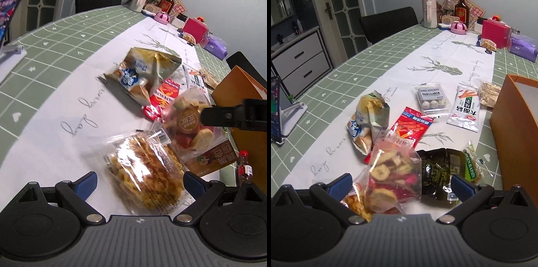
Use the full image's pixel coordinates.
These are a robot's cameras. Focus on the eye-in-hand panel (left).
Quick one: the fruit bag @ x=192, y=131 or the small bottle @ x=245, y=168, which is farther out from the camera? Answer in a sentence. Comparing the small bottle @ x=245, y=168 with the fruit bag @ x=192, y=131, the object at greater depth is the small bottle.
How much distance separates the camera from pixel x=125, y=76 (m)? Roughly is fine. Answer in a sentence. Pixel x=125, y=76 sits 0.22 m from the camera.
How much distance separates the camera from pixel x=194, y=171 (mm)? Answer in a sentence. Pixel x=194, y=171 lies at roughly 199 mm from the camera.
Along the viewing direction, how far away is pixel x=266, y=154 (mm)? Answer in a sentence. The estimated depth of pixel x=266, y=154 from the camera is 218 mm.
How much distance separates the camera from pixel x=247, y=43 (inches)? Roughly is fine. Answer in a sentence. In this image, the depth of pixel x=247, y=43 is roughly 31 in.
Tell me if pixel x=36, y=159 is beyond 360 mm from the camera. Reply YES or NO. NO
